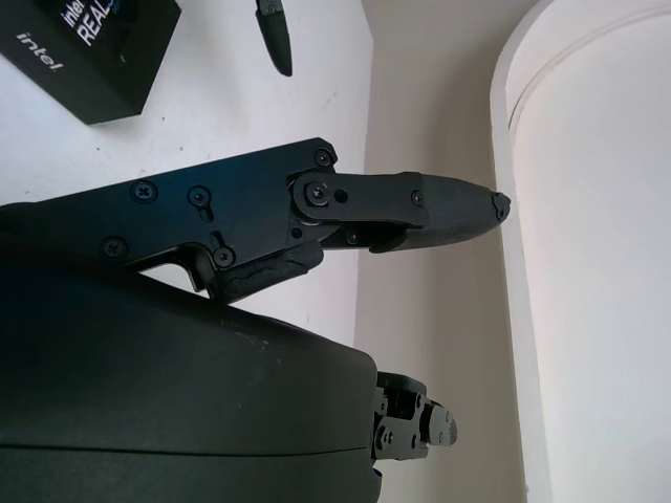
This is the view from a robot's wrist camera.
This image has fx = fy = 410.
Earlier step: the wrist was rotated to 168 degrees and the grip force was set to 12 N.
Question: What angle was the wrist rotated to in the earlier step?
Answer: The wrist was rotated to 168 degrees.

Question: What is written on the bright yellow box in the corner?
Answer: The box in the corner isn't yellow but black or very dark, and it has the word "intel" on it.

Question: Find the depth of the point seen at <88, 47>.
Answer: Around 20.2 cm.

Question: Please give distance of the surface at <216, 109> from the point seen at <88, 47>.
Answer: About 16.4 cm, straight-line.

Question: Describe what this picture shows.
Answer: A black robotic hand with jointed, screwed-together fingers reaches over a white surface, with a dark printed box in one corner and a pale, curved-edged object on the opposite side.

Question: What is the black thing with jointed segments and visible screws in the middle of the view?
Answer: It is a finger of a robotic hand or gripper.

